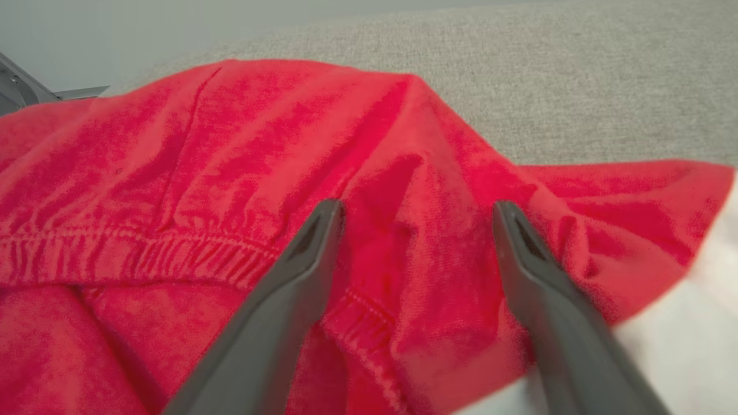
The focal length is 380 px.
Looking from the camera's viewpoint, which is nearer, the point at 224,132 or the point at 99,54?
the point at 224,132

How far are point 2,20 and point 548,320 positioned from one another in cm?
84.2

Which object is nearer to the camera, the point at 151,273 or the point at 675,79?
the point at 151,273

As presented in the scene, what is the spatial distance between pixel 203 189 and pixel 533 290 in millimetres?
115

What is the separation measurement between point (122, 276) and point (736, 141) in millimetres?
230

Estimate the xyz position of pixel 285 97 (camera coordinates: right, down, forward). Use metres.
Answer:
(-0.033, -0.044, 0.151)

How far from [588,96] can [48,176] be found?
22.4cm

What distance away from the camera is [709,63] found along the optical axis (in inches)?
5.88

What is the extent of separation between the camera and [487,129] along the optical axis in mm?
156

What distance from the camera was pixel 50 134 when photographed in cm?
17.0

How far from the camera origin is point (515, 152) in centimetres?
14.7

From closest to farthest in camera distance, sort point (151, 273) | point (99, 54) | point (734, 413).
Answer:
point (734, 413), point (151, 273), point (99, 54)

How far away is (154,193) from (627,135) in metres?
0.19

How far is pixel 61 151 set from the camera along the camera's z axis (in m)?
0.16

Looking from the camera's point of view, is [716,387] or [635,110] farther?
[635,110]

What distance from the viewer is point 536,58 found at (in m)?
0.17

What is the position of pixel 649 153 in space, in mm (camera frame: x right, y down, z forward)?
(110, -21, 134)

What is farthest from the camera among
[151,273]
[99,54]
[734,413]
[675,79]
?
[99,54]

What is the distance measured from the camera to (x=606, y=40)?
17.0 cm

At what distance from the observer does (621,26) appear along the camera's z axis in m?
0.17

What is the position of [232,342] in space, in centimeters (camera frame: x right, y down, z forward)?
(-2.4, 2.4, 6.9)

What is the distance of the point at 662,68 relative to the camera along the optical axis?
6.02 inches

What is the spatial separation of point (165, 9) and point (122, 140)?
498 mm
